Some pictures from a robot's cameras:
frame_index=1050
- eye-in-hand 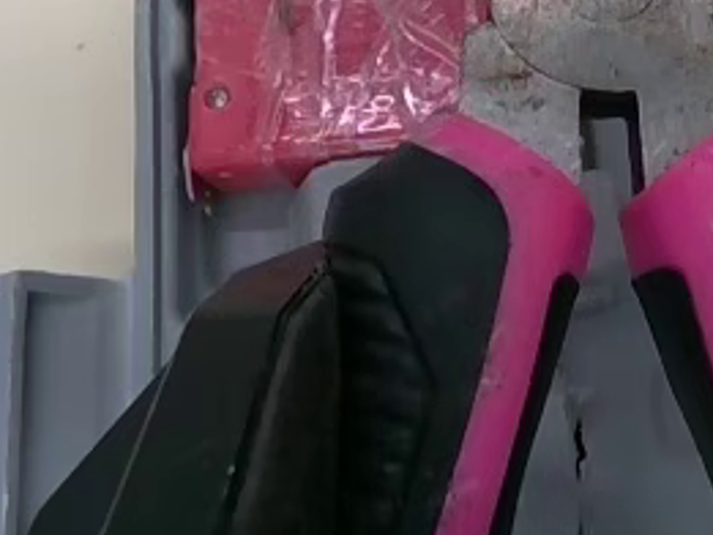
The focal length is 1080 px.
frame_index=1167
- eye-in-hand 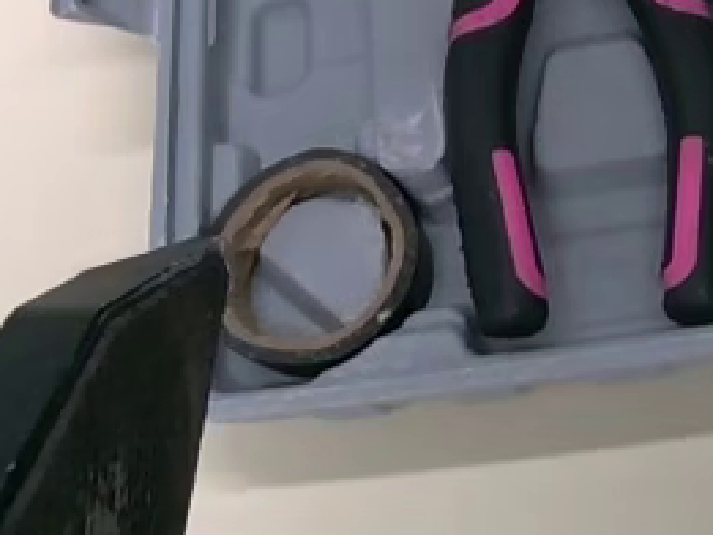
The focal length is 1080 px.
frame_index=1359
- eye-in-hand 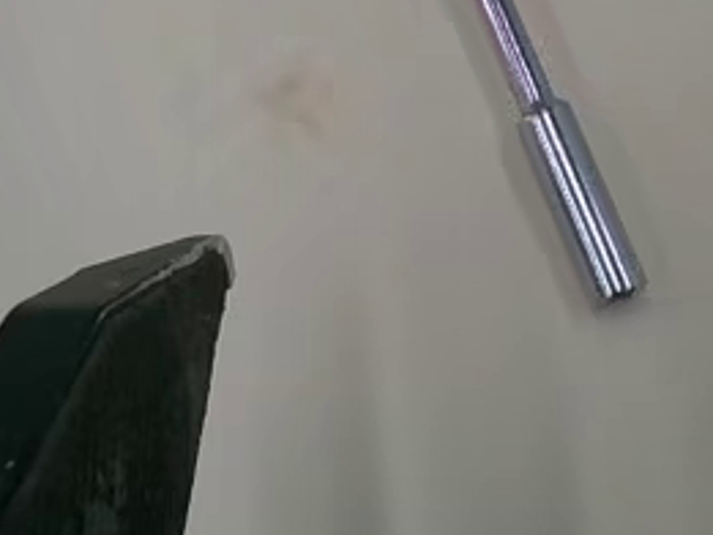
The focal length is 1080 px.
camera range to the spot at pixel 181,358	91 mm
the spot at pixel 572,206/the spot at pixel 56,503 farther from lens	the spot at pixel 572,206
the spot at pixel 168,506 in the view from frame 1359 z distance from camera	89 mm
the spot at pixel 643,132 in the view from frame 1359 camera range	175 mm
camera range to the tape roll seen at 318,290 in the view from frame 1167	207 mm
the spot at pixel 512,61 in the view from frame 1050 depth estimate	93 mm
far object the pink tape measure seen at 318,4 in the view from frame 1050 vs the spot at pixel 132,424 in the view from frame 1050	the pink tape measure seen at 318,4 in the view from frame 1050
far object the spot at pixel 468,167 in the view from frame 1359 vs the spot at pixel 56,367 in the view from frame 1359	the spot at pixel 468,167 in the view from frame 1359
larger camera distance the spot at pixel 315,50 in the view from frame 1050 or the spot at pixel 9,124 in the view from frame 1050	the spot at pixel 9,124 in the view from frame 1050
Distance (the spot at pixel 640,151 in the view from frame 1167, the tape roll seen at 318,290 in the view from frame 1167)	66 mm
